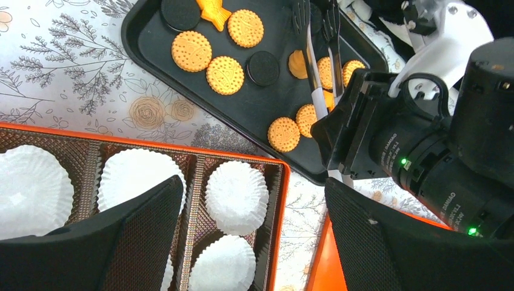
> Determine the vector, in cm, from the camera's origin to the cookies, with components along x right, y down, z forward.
(-4.1, -9.3, 33.0)
